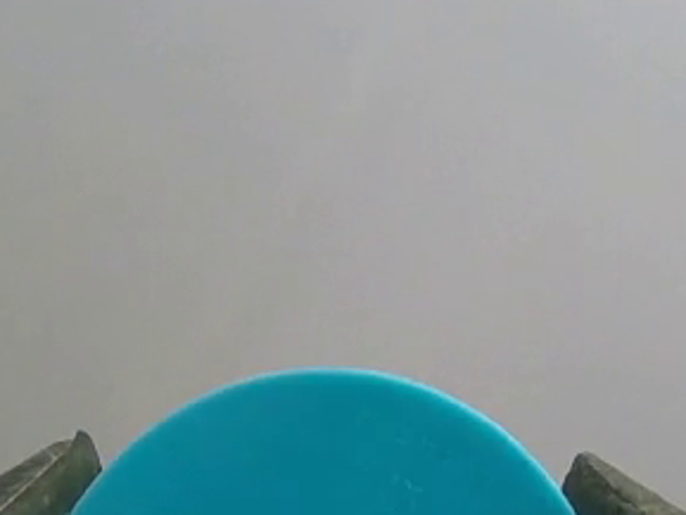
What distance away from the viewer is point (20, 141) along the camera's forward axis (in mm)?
628

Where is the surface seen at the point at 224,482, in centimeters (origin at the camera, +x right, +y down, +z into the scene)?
(-1.5, 2.9, 11.8)

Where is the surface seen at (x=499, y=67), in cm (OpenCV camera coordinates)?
(10.9, -13.1, 66.4)

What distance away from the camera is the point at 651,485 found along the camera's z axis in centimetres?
80.2

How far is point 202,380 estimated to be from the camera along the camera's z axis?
2.308 ft

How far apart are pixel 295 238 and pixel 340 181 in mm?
52

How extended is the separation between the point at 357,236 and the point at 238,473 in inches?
22.48

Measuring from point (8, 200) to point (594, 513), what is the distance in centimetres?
58.0

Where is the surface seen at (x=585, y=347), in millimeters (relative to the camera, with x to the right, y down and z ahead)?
(195, 73, 746)

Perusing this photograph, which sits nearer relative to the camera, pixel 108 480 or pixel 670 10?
pixel 108 480

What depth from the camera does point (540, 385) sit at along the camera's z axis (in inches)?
29.55

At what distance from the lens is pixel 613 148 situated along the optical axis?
0.694 m

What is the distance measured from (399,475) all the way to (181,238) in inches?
22.19

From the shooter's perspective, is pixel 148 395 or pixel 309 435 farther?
pixel 148 395

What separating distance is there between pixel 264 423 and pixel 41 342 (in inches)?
23.37

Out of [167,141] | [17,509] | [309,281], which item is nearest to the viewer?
[17,509]

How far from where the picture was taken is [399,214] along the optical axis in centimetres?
68.7

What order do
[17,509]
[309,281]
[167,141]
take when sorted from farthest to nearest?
[309,281], [167,141], [17,509]

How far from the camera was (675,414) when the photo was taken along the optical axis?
0.779 meters

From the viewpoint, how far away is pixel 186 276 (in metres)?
0.676

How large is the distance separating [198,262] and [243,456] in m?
0.564

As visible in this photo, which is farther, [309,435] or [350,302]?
[350,302]

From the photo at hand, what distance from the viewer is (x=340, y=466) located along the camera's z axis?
119mm
